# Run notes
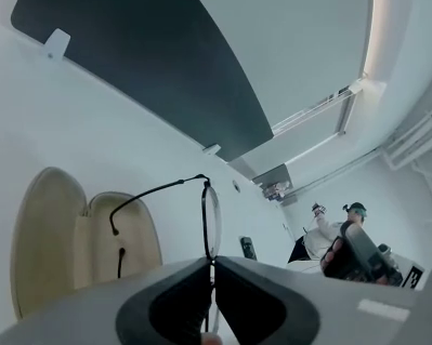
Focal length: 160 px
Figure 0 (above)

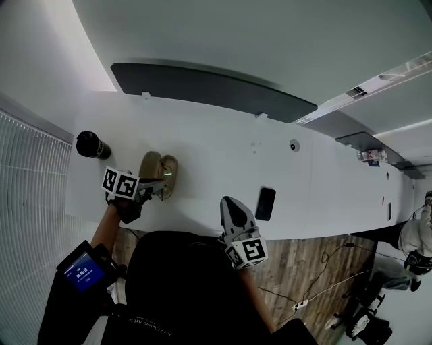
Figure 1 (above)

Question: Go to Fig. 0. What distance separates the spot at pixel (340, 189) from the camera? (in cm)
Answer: 233.5cm.

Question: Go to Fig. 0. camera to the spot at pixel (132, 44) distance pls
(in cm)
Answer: 23.9cm.

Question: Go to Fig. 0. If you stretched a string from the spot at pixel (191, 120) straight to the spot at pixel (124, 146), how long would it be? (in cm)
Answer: 22.7cm.

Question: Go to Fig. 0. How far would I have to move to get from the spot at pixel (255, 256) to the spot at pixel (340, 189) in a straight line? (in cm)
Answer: 265.2cm.

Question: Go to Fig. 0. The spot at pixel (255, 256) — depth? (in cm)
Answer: 51.4cm.

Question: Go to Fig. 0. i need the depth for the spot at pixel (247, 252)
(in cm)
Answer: 48.5cm.

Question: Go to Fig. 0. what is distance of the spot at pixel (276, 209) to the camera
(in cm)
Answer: 157.6cm.

